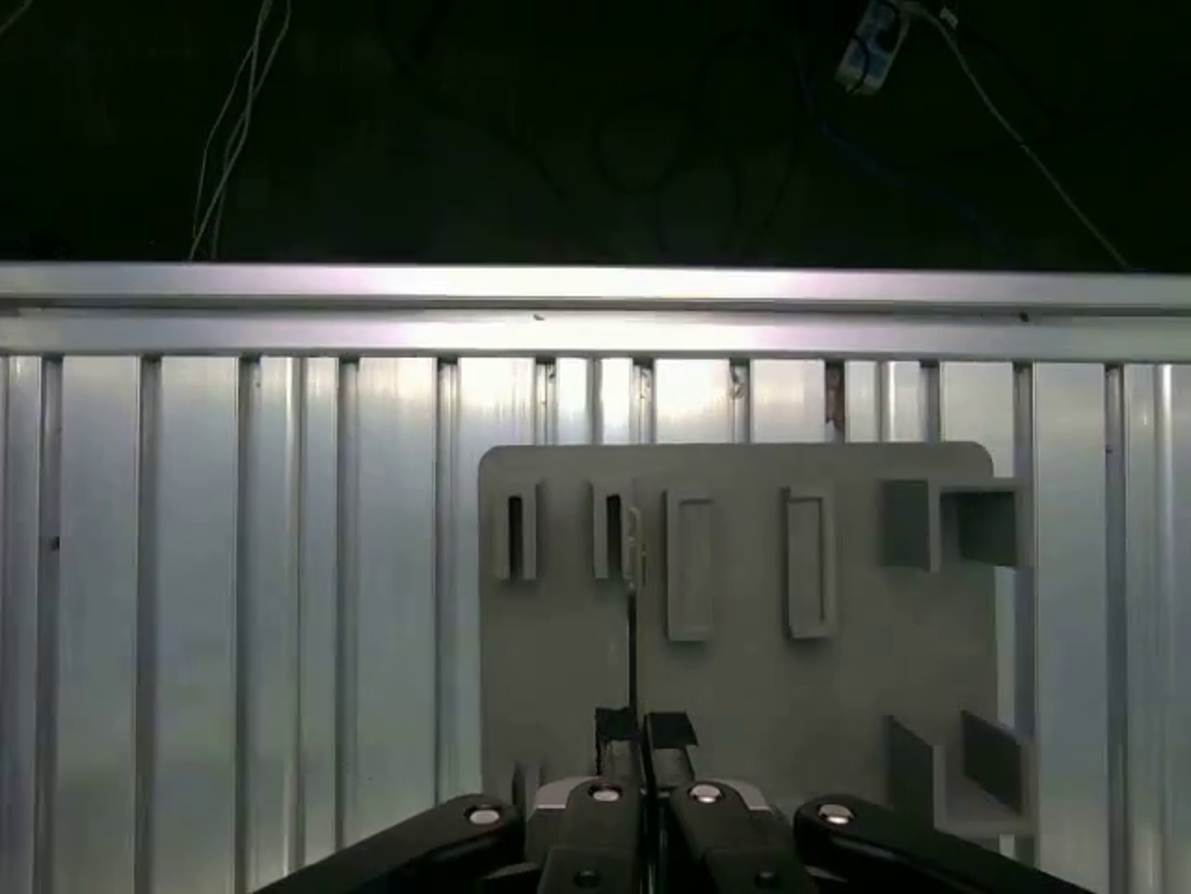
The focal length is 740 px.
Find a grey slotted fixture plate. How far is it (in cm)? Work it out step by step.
Position in the image: (829, 669)
Edge pixels: (483, 642), (995, 639)
Apparent size = √((995 - 483)² + (642 - 639)²) = 512 px
Actual size ≈ 20.6 cm
Depth = focal length · actual size / apparent size = 740 · 20.6 / 512 = 29.8 cm
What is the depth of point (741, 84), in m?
1.141
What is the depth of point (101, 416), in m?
0.294
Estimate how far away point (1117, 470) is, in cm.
31.0
